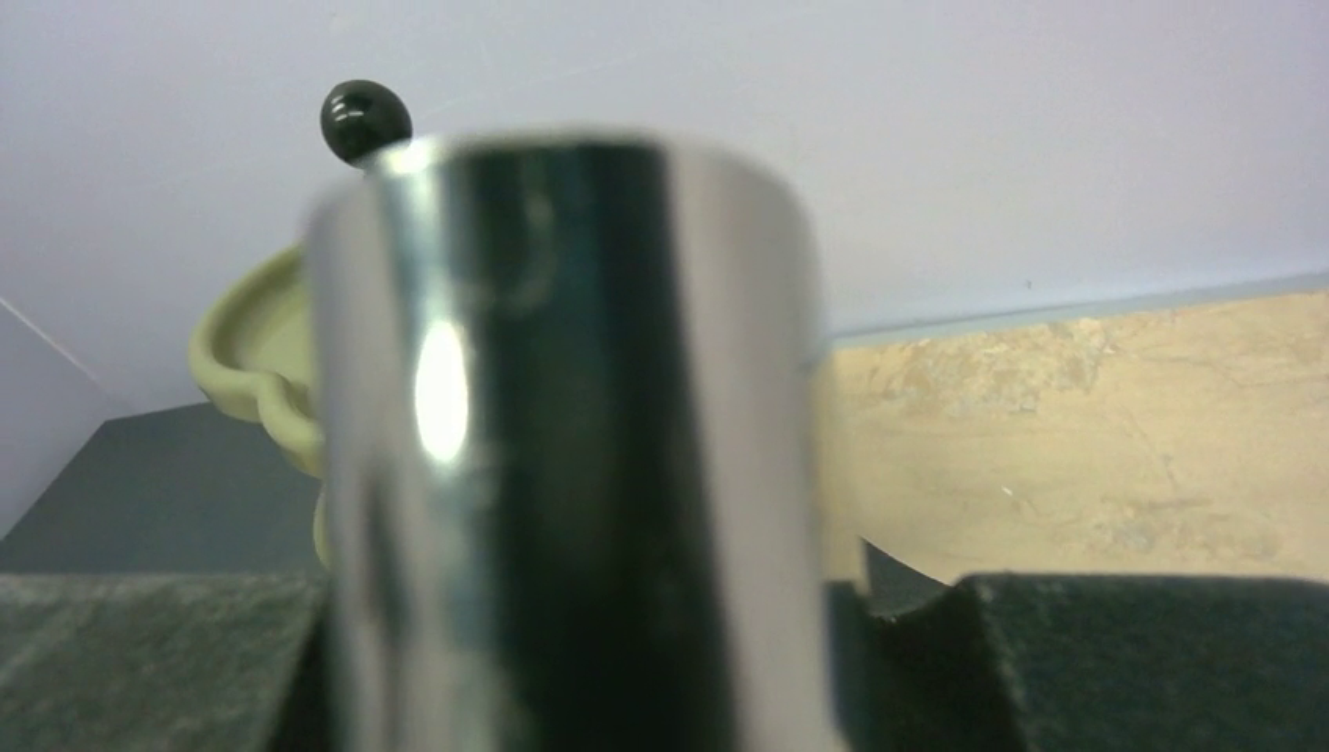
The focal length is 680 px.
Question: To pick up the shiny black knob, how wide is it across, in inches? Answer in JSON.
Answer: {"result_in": 1.1}

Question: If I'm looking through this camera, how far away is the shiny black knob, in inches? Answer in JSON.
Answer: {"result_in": 8.5}

